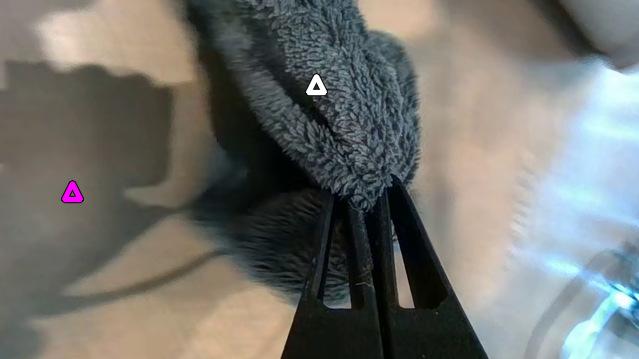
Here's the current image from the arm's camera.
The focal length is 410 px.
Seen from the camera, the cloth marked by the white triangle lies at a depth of 13.1 cm.
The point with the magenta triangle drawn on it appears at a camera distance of 18.2 cm.
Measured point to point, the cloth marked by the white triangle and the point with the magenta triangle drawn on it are 12.2 cm apart.
